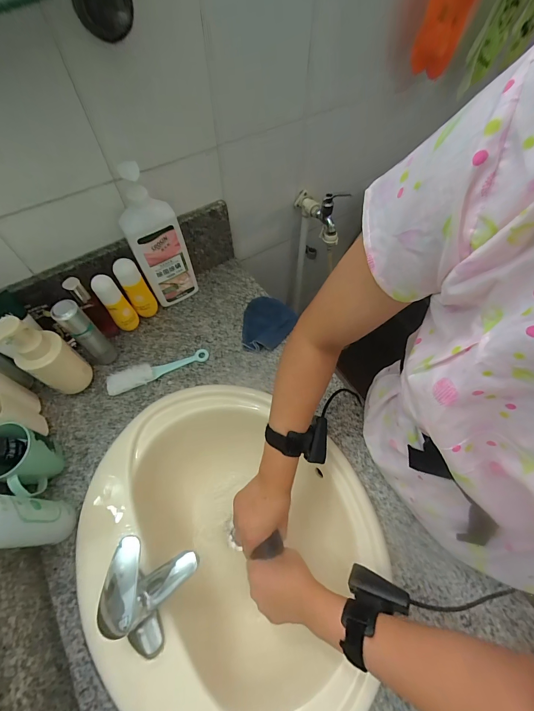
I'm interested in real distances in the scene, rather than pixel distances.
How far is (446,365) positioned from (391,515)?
1.178ft

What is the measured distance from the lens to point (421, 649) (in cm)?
28.7

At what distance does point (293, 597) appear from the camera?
0.387m

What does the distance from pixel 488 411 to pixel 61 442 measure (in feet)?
2.098

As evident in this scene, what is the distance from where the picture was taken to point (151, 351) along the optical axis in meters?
0.648

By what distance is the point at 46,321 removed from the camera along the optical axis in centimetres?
57.7

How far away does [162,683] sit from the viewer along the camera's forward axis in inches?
15.66

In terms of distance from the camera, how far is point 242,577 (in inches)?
22.64

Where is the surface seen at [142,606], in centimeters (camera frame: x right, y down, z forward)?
(-16.3, 32.8, 41.0)

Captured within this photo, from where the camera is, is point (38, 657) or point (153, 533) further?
point (153, 533)

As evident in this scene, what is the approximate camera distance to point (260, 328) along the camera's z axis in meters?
0.680

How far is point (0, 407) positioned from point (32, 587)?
0.264 m

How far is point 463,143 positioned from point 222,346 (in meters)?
0.522

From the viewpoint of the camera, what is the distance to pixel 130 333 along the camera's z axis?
669 millimetres

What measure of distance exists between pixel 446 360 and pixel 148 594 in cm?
47.2

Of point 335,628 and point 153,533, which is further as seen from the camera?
point 153,533

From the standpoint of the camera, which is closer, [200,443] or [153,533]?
[153,533]

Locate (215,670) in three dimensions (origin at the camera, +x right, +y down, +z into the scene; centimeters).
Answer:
(-6.8, 42.2, 41.9)

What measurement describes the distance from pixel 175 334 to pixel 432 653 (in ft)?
1.993

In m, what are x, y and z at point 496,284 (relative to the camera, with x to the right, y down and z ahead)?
(0.150, -0.047, 0.205)

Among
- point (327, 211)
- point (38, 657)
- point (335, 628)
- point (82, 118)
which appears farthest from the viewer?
point (327, 211)

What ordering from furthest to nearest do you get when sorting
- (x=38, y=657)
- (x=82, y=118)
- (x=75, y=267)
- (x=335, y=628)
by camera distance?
1. (x=75, y=267)
2. (x=82, y=118)
3. (x=38, y=657)
4. (x=335, y=628)

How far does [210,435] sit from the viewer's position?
58.3 cm
